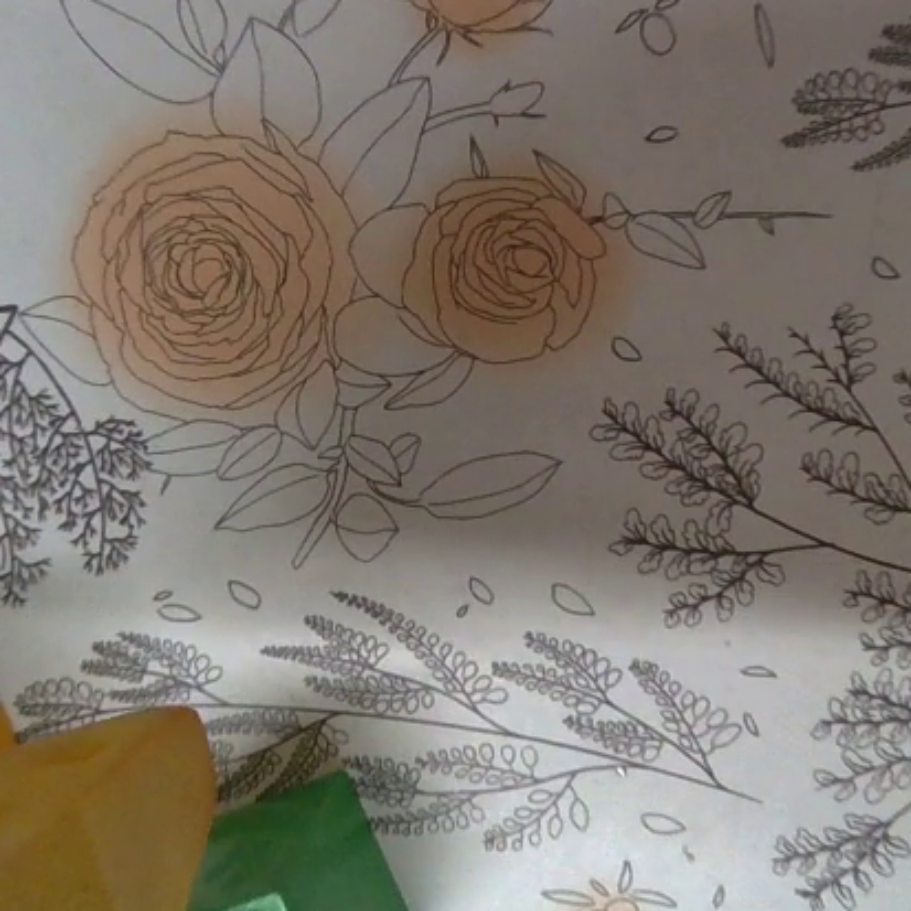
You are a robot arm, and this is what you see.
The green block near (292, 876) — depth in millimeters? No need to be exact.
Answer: approximately 104 millimetres
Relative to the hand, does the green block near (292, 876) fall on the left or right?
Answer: left
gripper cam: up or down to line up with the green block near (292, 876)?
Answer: down
